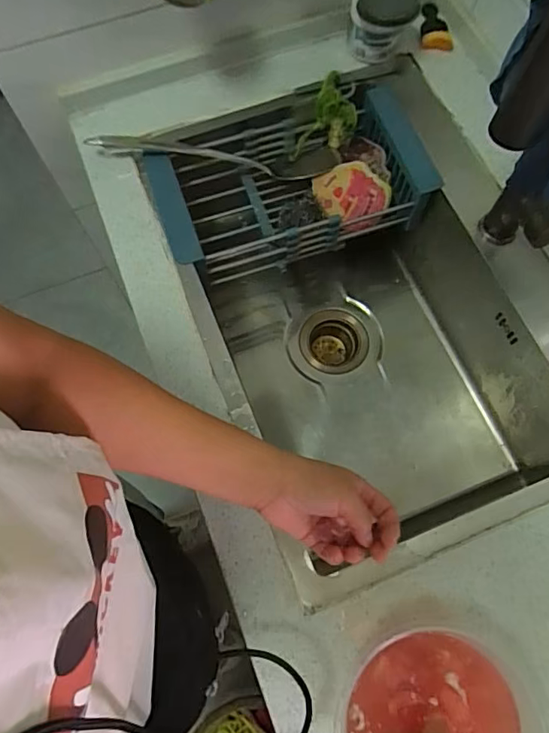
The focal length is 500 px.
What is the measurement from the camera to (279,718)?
0.48m

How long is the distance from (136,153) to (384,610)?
64.9 cm

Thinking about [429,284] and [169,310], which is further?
[429,284]

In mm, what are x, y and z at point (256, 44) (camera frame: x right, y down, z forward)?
(-27, -468, 727)

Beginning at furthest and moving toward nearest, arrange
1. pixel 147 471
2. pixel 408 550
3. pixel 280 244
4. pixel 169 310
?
pixel 280 244
pixel 169 310
pixel 408 550
pixel 147 471

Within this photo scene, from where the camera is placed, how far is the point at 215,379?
1.956 feet

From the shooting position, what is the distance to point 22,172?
1.70m

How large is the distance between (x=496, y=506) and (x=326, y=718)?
10.69 inches

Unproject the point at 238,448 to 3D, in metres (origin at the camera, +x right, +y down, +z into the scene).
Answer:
(-0.028, 0.065, 0.394)

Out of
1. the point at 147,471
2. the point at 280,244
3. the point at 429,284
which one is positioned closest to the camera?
the point at 147,471

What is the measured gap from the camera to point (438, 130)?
72.7cm

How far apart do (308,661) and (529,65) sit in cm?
52.3

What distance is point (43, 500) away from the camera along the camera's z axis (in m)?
0.26

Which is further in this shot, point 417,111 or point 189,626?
point 417,111

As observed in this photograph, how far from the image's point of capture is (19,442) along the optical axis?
25.8cm

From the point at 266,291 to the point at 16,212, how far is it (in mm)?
1274

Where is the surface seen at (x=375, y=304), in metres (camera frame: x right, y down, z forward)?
(0.202, -0.124, 0.998)

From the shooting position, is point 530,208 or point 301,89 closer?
point 530,208

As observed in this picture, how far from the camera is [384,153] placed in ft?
2.43

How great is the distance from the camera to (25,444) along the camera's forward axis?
262 mm

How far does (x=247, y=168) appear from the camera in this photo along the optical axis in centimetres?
77.2

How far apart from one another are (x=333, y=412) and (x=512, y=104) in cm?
51.5

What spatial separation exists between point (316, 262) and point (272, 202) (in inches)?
6.00
